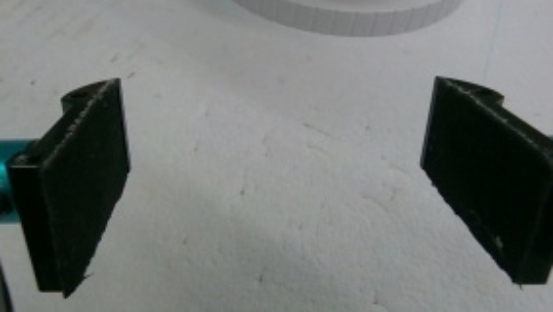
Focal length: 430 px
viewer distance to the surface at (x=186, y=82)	19.0 centimetres.
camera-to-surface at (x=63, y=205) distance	7.4 centimetres.
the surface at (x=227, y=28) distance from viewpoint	21.5 centimetres.
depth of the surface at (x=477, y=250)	15.7 centimetres.
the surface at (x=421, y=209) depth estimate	16.5 centimetres.
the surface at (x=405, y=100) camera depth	19.7 centimetres.
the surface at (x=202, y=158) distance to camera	16.8 centimetres.
